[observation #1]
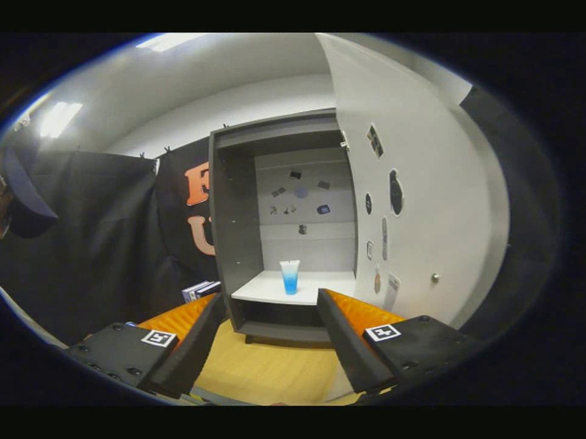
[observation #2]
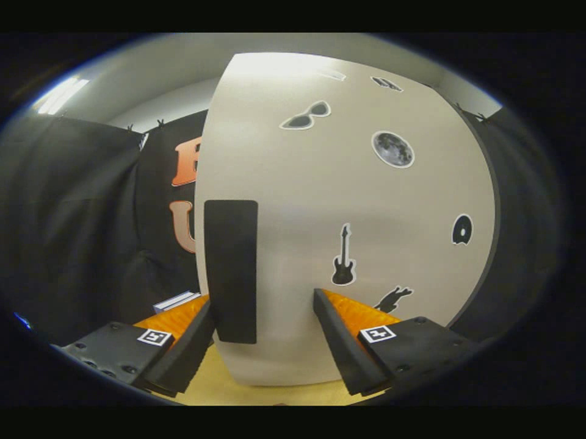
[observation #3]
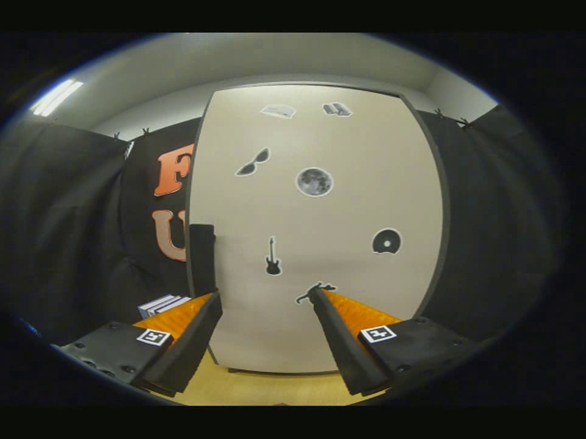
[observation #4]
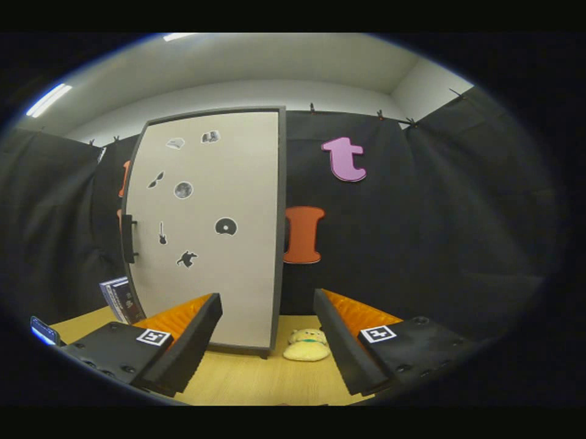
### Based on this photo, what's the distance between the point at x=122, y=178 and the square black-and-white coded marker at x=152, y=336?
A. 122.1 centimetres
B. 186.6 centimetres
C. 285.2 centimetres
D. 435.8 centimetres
A. 122.1 centimetres

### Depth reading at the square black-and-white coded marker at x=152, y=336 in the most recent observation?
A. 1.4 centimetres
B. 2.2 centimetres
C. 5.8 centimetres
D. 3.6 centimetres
C. 5.8 centimetres

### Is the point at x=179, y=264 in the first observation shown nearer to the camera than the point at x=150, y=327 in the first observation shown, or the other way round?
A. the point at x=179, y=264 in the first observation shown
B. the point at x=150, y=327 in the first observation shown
B. the point at x=150, y=327 in the first observation shown

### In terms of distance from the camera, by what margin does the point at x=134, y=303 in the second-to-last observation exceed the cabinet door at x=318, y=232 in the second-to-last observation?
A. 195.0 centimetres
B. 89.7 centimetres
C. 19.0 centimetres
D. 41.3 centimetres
D. 41.3 centimetres

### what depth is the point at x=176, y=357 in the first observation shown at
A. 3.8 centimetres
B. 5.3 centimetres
B. 5.3 centimetres

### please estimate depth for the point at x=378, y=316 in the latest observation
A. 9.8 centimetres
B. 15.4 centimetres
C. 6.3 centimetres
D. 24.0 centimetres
A. 9.8 centimetres

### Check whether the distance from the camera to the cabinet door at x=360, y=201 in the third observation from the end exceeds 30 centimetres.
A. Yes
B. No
B. No

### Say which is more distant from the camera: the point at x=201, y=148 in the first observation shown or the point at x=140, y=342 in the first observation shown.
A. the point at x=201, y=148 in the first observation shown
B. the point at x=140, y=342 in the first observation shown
A. the point at x=201, y=148 in the first observation shown

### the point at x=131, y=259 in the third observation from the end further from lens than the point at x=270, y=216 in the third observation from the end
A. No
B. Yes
B. Yes

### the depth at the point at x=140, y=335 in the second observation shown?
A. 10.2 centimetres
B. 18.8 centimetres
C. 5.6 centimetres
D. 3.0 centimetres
C. 5.6 centimetres

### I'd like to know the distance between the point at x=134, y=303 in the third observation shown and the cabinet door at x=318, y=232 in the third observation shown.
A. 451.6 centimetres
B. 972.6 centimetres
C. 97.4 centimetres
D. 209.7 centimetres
C. 97.4 centimetres

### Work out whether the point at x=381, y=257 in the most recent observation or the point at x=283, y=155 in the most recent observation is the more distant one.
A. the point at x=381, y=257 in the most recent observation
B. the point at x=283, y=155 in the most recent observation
A. the point at x=381, y=257 in the most recent observation

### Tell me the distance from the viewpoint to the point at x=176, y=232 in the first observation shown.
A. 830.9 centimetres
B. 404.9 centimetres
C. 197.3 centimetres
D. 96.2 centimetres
D. 96.2 centimetres

